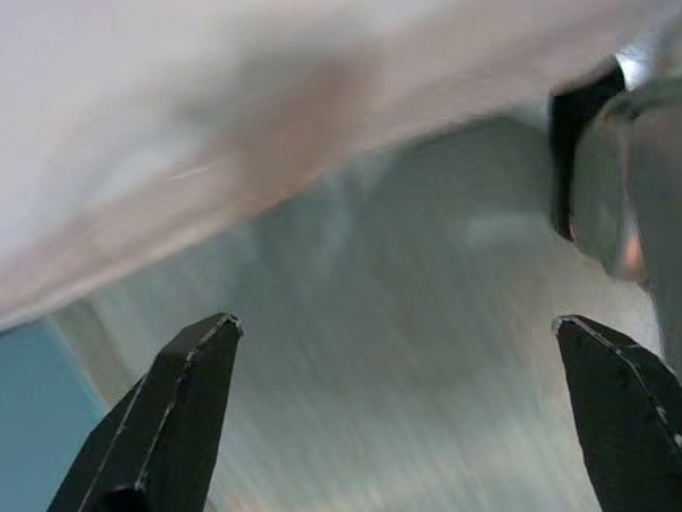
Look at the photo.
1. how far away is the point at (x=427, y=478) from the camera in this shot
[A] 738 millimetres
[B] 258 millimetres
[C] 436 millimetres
A
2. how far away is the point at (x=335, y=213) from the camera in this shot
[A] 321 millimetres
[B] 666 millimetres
B
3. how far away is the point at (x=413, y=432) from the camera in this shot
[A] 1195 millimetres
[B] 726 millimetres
B
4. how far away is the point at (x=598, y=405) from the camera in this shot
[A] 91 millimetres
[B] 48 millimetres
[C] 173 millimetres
A
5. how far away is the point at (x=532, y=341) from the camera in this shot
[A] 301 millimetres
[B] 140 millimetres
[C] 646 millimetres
C
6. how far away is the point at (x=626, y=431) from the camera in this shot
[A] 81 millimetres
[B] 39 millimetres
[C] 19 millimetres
A
